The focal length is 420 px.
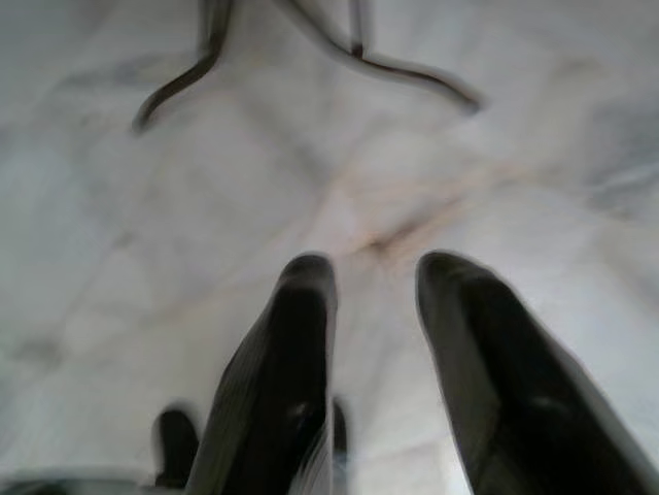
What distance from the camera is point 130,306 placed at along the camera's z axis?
0.779 meters

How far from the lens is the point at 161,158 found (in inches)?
33.14

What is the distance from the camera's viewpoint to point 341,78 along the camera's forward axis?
0.829m

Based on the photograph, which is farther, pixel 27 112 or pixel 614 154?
pixel 27 112

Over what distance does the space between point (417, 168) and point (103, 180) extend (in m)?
0.629

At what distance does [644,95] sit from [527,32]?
248mm

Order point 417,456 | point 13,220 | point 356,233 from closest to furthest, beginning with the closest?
point 417,456, point 356,233, point 13,220

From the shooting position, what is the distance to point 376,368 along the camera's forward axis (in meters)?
0.649

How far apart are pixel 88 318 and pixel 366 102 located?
67.4 centimetres

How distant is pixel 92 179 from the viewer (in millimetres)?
847

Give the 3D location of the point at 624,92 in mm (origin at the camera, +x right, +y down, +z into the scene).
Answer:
(560, -294, 787)

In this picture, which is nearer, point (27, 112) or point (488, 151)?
point (488, 151)

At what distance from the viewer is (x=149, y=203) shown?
82.5 centimetres

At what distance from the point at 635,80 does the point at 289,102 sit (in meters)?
0.667

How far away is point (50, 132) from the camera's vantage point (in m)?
0.879

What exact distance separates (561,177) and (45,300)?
100.8 cm

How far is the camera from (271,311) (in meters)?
0.073

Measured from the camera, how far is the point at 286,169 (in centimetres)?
80.5

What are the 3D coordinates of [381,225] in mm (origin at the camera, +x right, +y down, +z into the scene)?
(89, -36, 725)

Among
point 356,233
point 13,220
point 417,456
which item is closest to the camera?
point 417,456

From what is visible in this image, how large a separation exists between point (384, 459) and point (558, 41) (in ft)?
2.718

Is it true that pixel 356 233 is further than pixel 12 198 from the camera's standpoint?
No

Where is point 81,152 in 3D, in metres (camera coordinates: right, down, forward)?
(-0.519, -0.197, 0.861)
